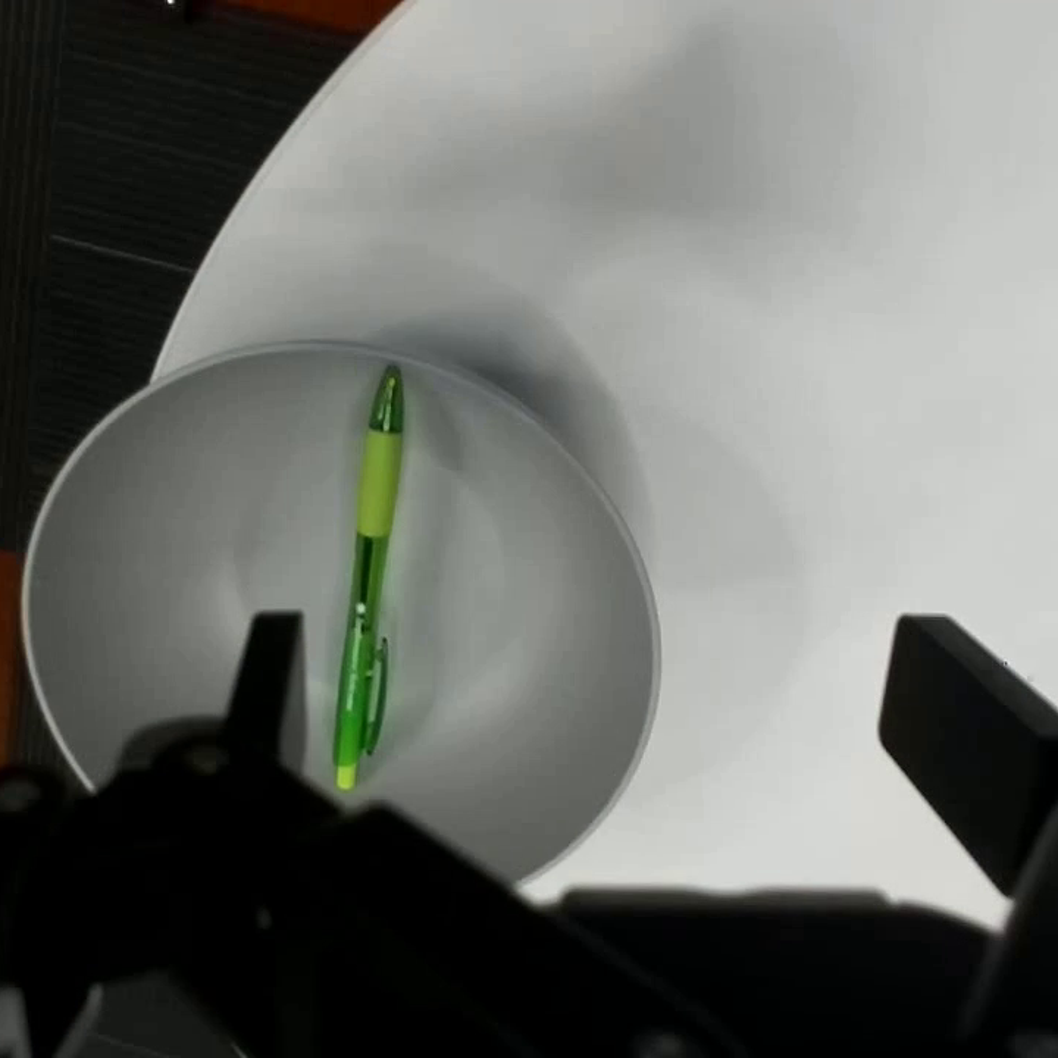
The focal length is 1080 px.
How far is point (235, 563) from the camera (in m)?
0.349
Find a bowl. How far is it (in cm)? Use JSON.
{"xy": [559, 661], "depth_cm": 33.0}
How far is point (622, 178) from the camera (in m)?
0.296
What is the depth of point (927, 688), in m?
0.146
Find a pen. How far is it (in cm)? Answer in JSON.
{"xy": [378, 484], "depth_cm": 31.5}
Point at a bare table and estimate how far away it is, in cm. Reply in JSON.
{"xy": [910, 366], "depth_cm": 30.2}
